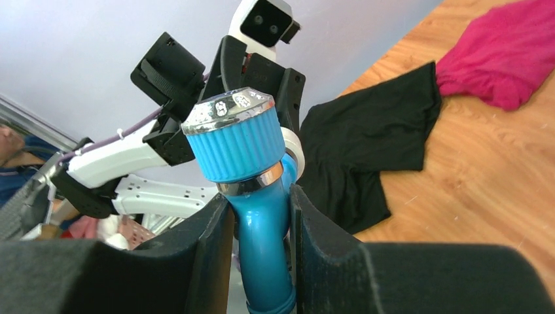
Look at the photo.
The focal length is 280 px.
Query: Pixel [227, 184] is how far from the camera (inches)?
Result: 4.3 inches
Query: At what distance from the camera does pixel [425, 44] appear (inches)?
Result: 25.4 inches
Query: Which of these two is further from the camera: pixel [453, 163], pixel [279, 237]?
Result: pixel [453, 163]
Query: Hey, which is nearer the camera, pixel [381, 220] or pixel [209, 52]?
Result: pixel [381, 220]
